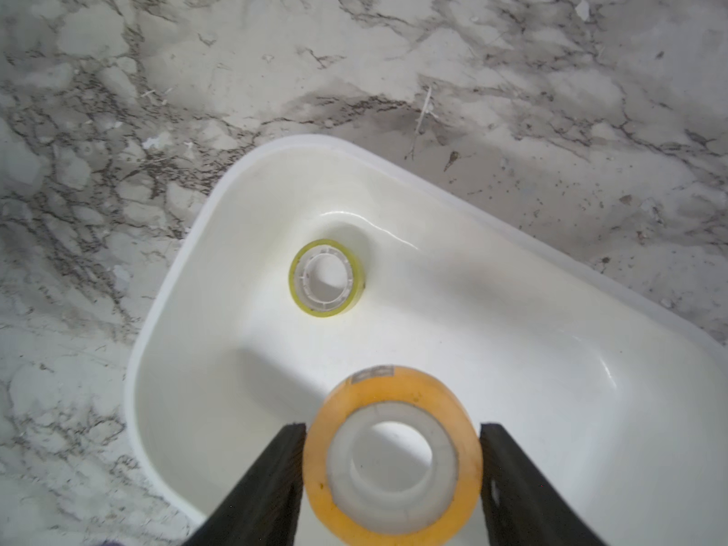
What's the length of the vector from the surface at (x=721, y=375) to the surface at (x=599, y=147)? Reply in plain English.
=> Straight line: 12.5 cm.
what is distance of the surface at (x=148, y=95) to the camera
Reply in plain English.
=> Its depth is about 22.3 cm.
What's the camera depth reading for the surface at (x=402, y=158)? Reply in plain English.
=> Around 19.1 cm.
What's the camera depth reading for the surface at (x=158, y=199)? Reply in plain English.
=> I'd say 21.9 cm.
